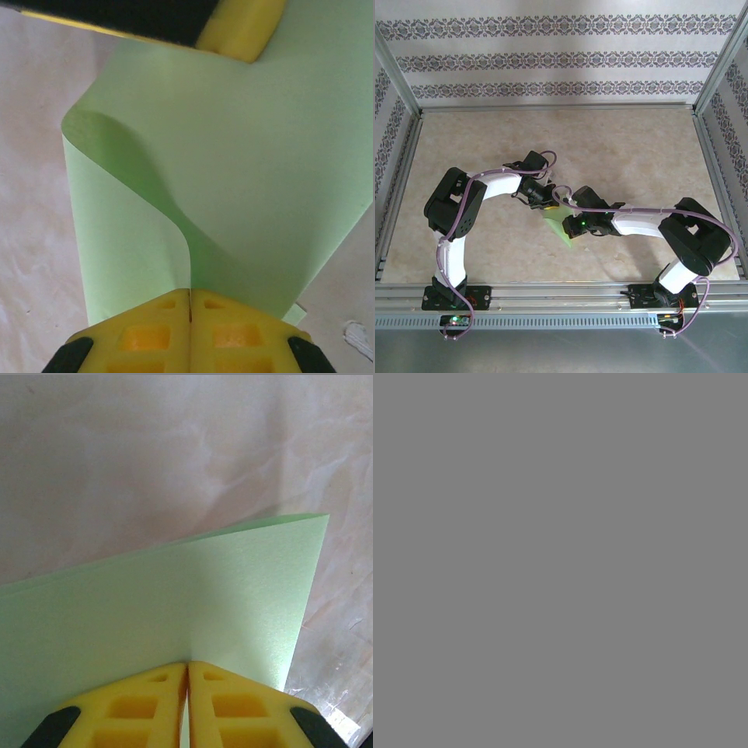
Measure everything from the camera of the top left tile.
- distance between the sheet at (272, 172) and the spot at (212, 41): 1.7 inches
- depth to the sheet at (272, 172): 3.5 inches
- camera depth of the spot at (368, 106): 3.1 inches
- est. distance the spot at (260, 351) to the spot at (212, 186): 1.9 inches
- true distance the spot at (163, 302) to the spot at (368, 106): 2.9 inches
- deeper of the spot at (212, 41) and the spot at (92, 136): the spot at (92, 136)
- the spot at (163, 302) depth from viewpoint: 3.2 inches
- range to the spot at (260, 351): 2.3 inches
